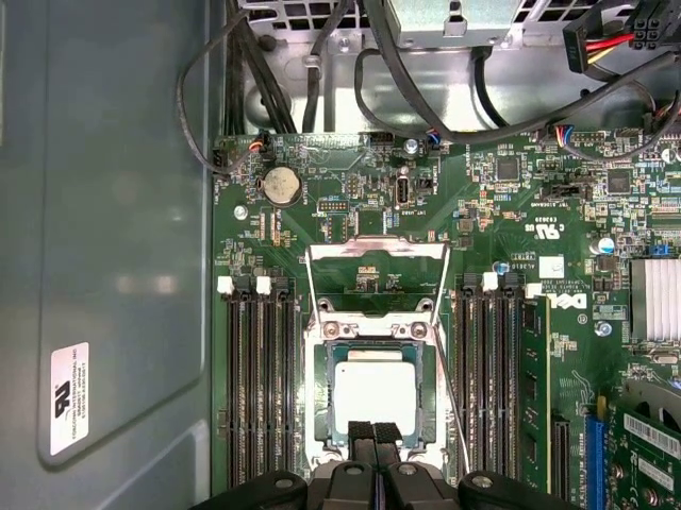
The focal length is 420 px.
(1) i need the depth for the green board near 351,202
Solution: 23.2 cm
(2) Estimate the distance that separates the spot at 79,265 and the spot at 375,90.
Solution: 18.5 cm
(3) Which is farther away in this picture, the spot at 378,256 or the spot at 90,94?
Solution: the spot at 378,256
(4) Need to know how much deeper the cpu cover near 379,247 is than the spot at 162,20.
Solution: 4.3 cm
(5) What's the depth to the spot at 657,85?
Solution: 22.8 cm
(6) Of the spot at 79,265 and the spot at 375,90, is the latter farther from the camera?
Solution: yes
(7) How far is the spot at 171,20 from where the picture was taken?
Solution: 19.2 cm
